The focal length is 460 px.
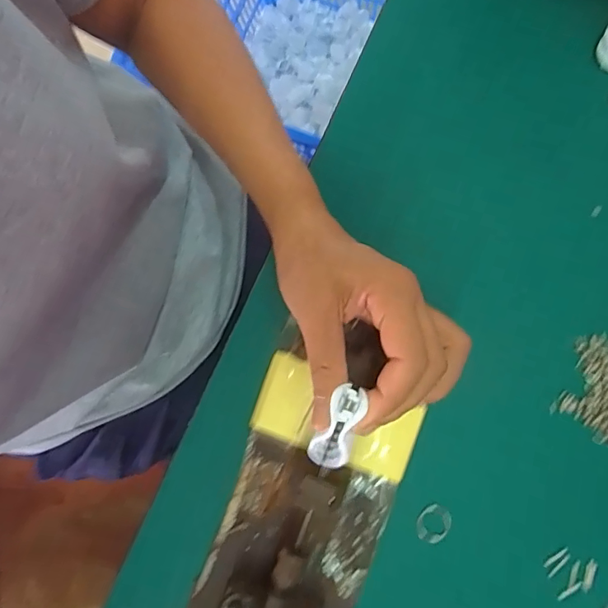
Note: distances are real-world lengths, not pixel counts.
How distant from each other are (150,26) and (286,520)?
34.6 centimetres

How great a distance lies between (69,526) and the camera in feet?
1.925

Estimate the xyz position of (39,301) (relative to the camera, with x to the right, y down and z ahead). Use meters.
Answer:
(-0.133, -0.004, 0.256)

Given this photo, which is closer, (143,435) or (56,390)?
(56,390)

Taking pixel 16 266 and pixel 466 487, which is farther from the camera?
pixel 466 487

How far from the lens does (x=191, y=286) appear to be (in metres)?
0.417

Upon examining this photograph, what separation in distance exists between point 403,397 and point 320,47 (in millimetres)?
975

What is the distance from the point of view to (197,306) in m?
0.437

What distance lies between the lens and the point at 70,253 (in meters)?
0.262

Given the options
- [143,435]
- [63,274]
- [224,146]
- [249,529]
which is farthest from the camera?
[143,435]

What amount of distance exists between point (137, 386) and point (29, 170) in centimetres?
25.9

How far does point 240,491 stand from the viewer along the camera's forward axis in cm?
33.1

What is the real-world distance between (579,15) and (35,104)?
1.197 ft

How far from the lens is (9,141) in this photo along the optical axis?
0.682 ft

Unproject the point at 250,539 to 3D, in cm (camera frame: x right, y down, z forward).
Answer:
(-3.1, 14.9, 32.9)

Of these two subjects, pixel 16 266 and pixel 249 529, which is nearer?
pixel 16 266

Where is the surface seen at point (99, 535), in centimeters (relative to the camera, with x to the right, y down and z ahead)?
(-22.7, 25.7, 60.2)

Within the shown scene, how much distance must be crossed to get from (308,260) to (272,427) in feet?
0.412

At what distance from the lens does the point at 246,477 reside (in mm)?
331

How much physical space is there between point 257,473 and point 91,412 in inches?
7.31

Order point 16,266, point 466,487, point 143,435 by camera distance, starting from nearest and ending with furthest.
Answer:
point 16,266, point 466,487, point 143,435

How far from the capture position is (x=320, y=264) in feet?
0.860

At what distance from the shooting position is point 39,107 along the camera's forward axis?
0.213 metres
